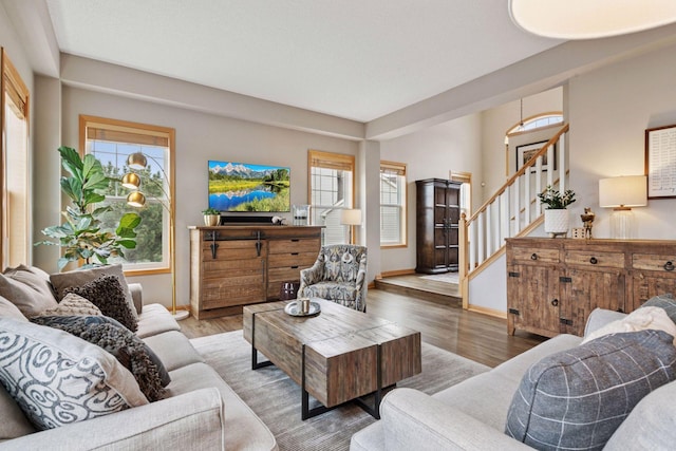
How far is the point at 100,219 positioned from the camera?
13.3ft

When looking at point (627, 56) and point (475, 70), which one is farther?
point (475, 70)

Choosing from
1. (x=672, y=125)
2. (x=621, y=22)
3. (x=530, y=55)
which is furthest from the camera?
(x=530, y=55)

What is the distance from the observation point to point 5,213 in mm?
2641

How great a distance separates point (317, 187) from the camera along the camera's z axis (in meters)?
5.85

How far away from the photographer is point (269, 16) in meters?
2.89

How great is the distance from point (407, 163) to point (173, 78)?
4410 millimetres

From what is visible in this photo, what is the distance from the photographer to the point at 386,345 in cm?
202

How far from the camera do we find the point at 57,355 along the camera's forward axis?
89 cm

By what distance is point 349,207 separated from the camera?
616 centimetres

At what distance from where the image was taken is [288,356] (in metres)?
2.15

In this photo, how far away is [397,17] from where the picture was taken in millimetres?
2918

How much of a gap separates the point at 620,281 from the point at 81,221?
4.76 meters

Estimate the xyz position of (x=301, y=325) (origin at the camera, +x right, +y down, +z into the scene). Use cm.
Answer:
(-25, 70, 238)

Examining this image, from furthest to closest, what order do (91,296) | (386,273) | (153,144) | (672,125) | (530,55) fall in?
(386,273) > (153,144) > (530,55) > (672,125) > (91,296)

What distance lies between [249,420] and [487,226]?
160 inches

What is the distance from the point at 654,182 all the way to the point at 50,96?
5809mm

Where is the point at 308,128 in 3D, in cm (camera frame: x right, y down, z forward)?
(-45, -151, 533)

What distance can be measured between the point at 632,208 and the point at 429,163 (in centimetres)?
437

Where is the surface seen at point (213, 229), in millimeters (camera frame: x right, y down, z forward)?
(-1518, 52, 4203)

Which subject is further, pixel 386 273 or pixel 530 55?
pixel 386 273

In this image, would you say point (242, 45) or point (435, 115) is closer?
point (242, 45)

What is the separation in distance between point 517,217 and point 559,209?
0.86 metres
